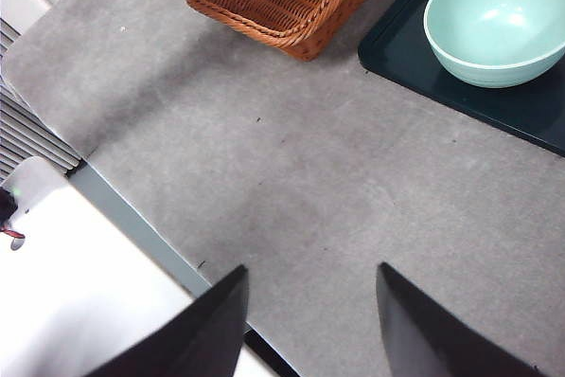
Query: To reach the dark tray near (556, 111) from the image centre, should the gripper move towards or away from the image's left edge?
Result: Away from.
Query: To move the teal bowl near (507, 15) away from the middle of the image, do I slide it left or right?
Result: Right.
